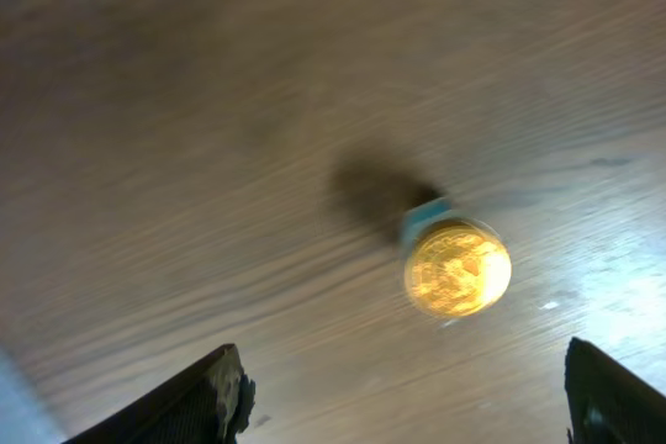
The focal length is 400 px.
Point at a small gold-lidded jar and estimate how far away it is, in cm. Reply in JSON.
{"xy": [459, 269], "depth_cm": 15.8}
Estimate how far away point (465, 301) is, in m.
0.161
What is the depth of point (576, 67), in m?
0.188
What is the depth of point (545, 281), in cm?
21.7
